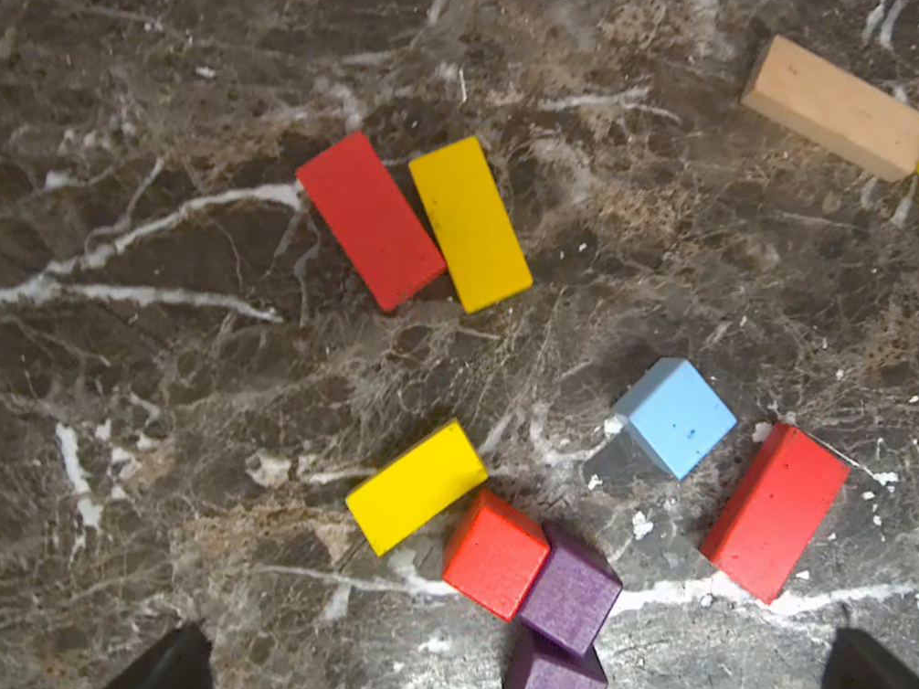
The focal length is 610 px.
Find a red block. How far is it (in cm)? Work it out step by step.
Position in the image: (379, 232)
Edges: (327, 150), (417, 291)
Apparent size = √((417 - 327)² + (291 - 150)²) = 167 px
Physical size ≈ 6.1 cm
Depth = focal length × physical size / apparent size = 610 × 6.1 / 167 = 22.3 cm
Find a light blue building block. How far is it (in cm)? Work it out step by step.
Position in the image: (678, 415)
Edges: (643, 447), (706, 383)
Apparent size = √((706 - 643)² + (447 - 383)²) = 90 px
Physical size ≈ 3.2 cm
Depth = focal length × physical size / apparent size = 610 × 3.2 / 90 = 21.7 cm
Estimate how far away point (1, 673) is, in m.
0.230
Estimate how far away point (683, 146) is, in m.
0.260
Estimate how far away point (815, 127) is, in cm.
25.4
